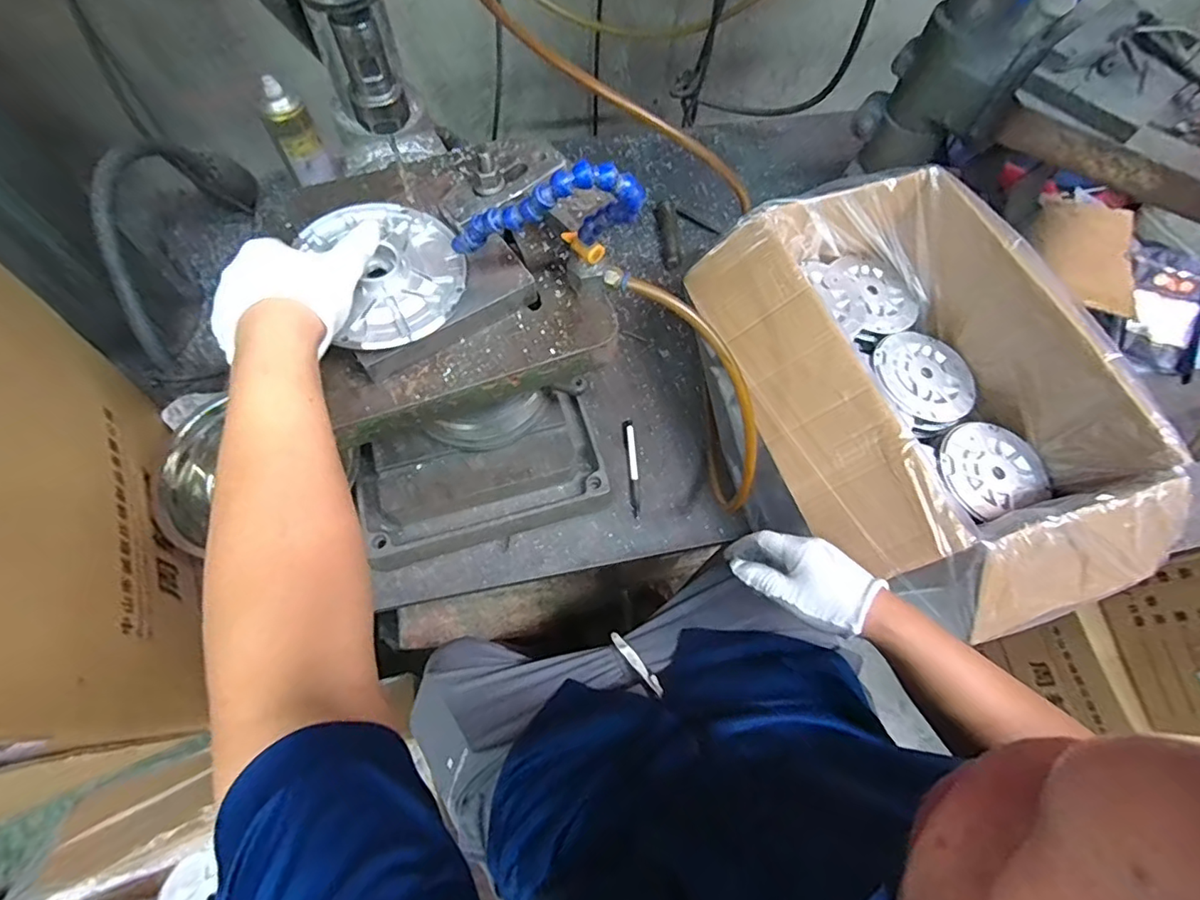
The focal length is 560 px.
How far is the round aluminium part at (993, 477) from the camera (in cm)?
67.0
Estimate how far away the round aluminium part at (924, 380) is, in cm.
72.3
